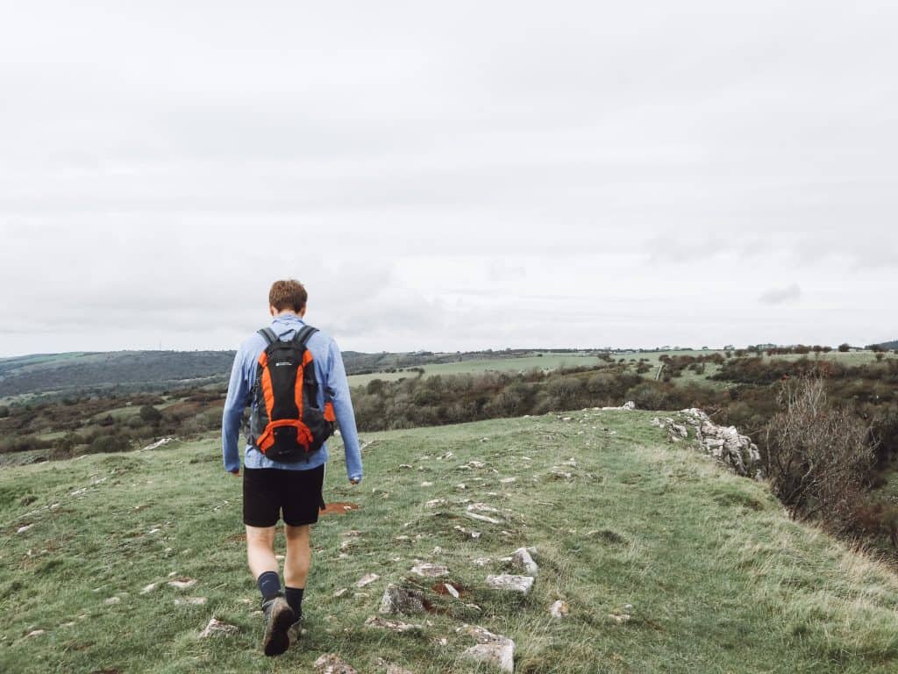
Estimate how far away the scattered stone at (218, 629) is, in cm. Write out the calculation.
Endpoints: (200, 633), (238, 628)
True size ≈ 33.7 cm
Apparent size = sqrt((238 - 200)^2 + (633 - 628)^2) = 38 px
Focal length ≈ 550 px
Distance from the camera = focal length * true size / apparent size = 550 * 33.7 / 38 = 487.8 cm
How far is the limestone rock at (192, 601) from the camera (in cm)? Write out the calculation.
Endpoints: (173, 601), (207, 601)
True size ≈ 34.8 cm
Apparent size = 207 - 173 = 34 px
Distance from the camera = focal length * true size / apparent size = 550 * 34.8 / 34 = 562.9 cm
